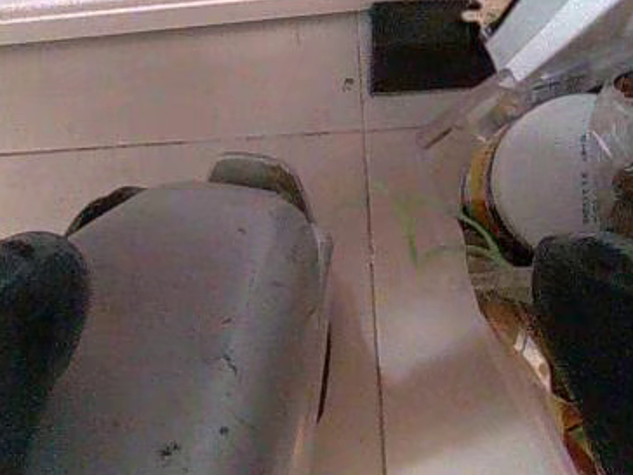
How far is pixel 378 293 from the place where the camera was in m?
0.566

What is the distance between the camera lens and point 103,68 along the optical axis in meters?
0.575

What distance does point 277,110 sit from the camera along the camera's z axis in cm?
57.3

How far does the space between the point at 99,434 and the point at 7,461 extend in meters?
0.021

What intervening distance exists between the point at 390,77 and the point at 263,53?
0.109 meters

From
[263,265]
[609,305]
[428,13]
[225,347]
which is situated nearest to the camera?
[609,305]

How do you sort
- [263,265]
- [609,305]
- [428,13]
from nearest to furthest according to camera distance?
[609,305] → [263,265] → [428,13]

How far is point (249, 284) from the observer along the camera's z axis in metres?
0.152

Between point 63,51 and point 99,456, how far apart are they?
544mm

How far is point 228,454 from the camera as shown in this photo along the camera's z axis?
0.364 ft

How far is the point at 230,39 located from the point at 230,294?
461 millimetres

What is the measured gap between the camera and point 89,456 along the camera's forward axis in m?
0.097

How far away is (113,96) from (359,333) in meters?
0.281

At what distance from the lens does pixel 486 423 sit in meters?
0.559

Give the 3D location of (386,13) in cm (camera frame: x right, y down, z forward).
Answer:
(5.3, -16.9, 52.1)

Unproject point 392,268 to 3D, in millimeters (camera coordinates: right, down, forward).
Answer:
(59, 24, 562)

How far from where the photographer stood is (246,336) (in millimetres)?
135

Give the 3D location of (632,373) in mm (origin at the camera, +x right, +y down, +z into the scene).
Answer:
(36, 15, 84)

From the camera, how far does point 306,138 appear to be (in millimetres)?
572

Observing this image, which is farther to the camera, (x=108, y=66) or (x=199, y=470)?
(x=108, y=66)

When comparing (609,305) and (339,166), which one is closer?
(609,305)

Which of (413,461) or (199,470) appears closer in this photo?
(199,470)

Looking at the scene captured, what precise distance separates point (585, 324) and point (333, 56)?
49.7cm
